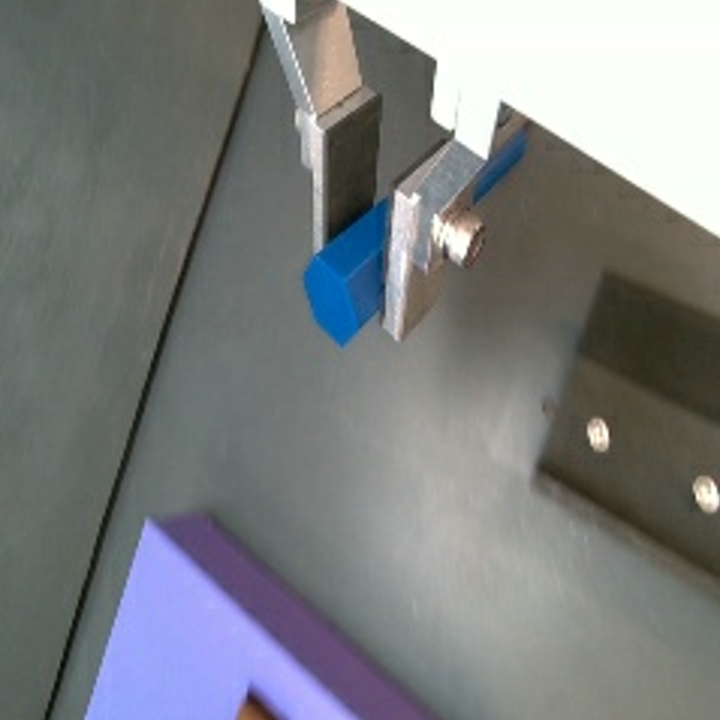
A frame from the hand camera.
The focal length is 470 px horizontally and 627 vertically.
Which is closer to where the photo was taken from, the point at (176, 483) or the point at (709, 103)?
The point at (709, 103).
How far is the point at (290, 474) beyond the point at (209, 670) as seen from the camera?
5.4 cm.
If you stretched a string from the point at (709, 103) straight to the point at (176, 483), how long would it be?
36.0 cm.
